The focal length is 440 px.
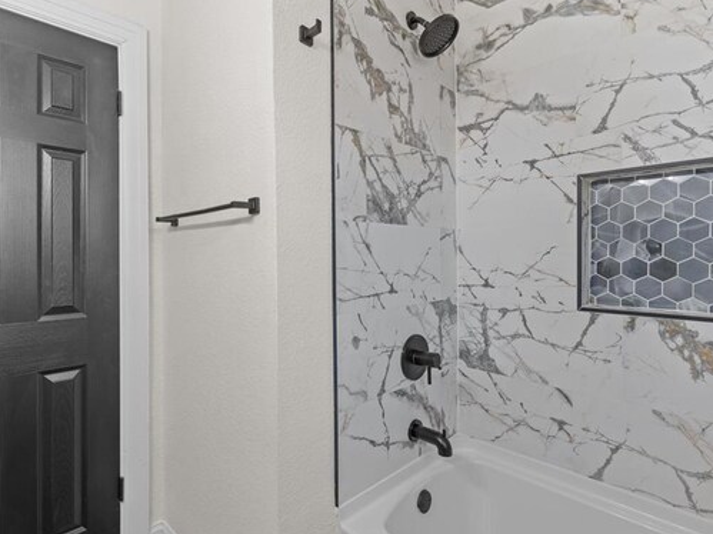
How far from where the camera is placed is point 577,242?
1.61 meters

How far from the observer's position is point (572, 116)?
161 cm

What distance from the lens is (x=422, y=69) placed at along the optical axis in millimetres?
1736

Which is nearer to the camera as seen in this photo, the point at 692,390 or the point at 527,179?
the point at 692,390

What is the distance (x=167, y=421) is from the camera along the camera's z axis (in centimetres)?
171

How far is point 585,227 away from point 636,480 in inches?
33.4

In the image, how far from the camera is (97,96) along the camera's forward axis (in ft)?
4.97

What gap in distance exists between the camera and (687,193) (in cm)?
141

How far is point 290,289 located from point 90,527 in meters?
1.21

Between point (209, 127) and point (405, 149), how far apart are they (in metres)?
0.70

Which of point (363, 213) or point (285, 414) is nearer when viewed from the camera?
point (285, 414)

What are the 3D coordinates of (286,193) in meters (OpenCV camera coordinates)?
(-0.20, -0.20, 1.20)

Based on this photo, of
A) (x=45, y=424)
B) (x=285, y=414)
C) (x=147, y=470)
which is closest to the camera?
(x=285, y=414)

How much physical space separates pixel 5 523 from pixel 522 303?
6.32 ft

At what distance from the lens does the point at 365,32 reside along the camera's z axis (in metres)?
1.47

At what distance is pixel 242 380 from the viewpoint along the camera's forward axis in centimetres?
131

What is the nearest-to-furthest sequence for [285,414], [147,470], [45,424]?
[285,414], [45,424], [147,470]

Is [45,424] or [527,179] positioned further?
[527,179]

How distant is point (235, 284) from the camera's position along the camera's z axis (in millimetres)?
1320

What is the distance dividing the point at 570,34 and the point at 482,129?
431 millimetres

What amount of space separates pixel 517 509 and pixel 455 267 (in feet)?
3.10

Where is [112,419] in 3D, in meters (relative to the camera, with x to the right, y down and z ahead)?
(-0.91, 0.56, 1.58)

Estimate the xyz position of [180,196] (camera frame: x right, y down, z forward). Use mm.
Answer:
(-654, -262, 1585)
